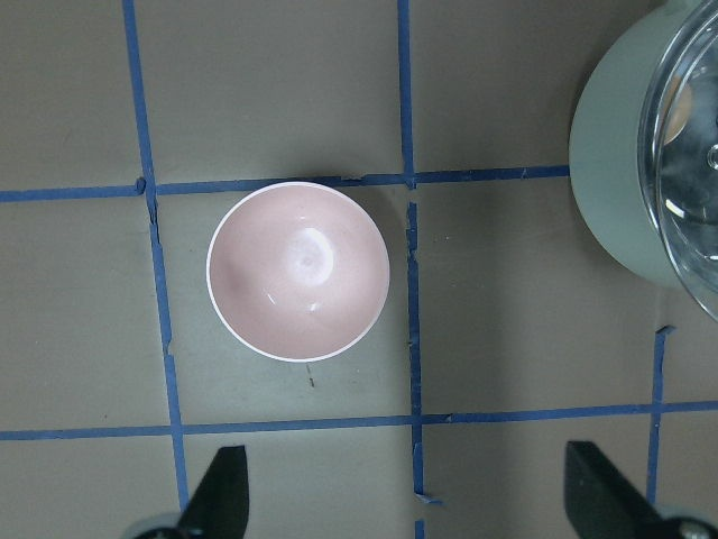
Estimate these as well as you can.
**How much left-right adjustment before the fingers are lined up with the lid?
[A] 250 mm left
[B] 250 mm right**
B

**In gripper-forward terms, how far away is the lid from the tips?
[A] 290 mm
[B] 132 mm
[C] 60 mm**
A

